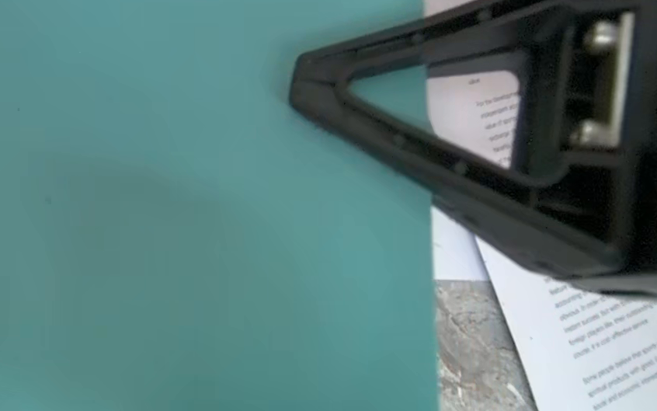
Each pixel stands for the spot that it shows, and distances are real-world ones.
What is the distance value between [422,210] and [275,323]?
0.048 metres

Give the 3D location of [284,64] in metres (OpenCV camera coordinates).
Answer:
(-0.014, -0.040, 0.160)

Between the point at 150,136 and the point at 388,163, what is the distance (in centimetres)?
7.5

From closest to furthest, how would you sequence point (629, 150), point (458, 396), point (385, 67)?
point (629, 150) < point (385, 67) < point (458, 396)

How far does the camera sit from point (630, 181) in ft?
0.406

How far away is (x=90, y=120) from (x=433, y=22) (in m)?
0.110

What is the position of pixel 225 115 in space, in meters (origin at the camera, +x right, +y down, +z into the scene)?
(-0.033, -0.026, 0.160)

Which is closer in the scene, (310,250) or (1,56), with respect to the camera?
(310,250)

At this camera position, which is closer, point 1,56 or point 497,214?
point 497,214

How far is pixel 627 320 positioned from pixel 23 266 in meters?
0.325

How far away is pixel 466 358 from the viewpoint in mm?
308

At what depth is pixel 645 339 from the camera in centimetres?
35.5

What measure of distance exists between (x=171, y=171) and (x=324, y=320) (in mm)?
61

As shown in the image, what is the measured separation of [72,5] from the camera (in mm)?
174

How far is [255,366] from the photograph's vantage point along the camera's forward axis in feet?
0.485

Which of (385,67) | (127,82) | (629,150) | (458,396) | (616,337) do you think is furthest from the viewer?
(616,337)

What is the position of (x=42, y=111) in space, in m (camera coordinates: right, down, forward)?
(-0.103, -0.031, 0.169)

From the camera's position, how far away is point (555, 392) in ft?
1.066

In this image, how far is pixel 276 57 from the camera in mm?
161

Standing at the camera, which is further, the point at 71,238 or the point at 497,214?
the point at 71,238

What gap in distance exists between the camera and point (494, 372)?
0.314 meters

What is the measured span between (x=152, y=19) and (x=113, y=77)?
2.3 centimetres

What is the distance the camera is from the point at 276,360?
5.82 inches
